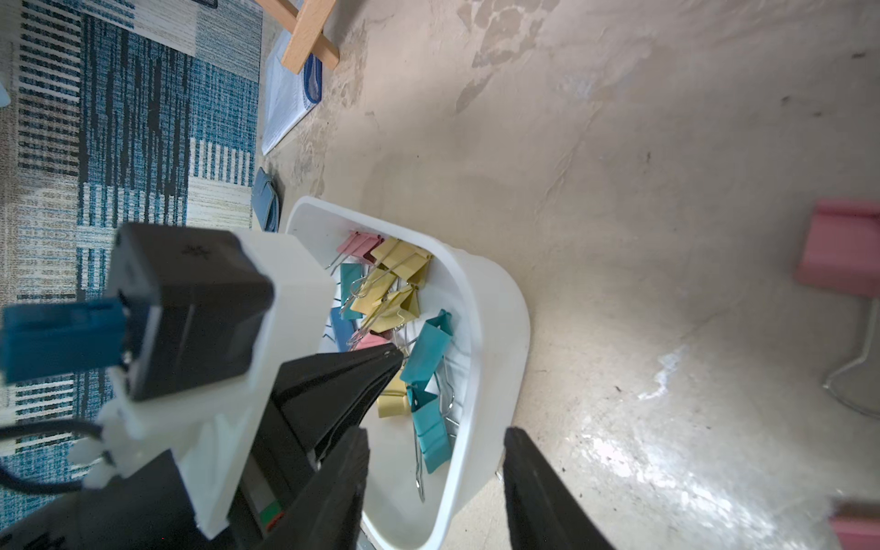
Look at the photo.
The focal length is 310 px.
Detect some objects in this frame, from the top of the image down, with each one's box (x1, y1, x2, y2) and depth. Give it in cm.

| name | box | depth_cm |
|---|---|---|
| wooden leg | [281, 0, 336, 74] | 29.6 |
| teal binder clip | [407, 387, 452, 474] | 21.0 |

